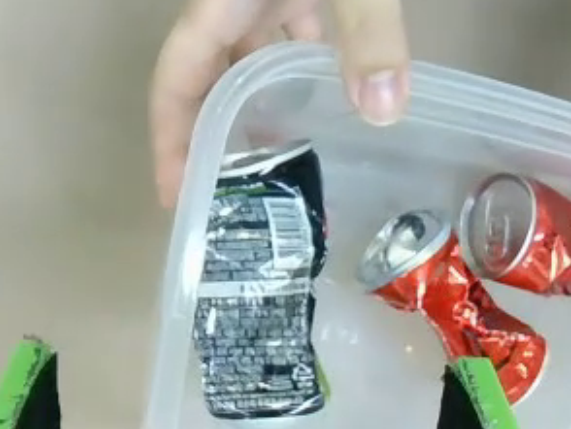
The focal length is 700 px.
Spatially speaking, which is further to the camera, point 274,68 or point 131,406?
point 131,406

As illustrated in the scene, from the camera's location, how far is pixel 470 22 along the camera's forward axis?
1.623 ft

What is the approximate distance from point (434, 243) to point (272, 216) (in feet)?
0.247

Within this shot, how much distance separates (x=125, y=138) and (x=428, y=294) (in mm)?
211

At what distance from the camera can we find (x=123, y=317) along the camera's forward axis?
413mm

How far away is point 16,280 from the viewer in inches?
15.29

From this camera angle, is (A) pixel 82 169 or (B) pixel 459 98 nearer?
(B) pixel 459 98

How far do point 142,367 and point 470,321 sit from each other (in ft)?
0.712

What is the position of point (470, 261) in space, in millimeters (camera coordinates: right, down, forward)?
(80, 20, 297)

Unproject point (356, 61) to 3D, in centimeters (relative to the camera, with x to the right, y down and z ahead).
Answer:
(2.1, -4.4, 20.2)

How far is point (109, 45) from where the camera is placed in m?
0.400

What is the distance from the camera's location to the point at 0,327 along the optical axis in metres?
0.386

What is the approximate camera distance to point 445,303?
28.5 cm

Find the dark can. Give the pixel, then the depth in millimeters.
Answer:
(261, 280), 247 millimeters

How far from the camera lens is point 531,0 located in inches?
20.32

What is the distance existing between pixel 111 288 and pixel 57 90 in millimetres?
122

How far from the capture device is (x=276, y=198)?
24.4 cm
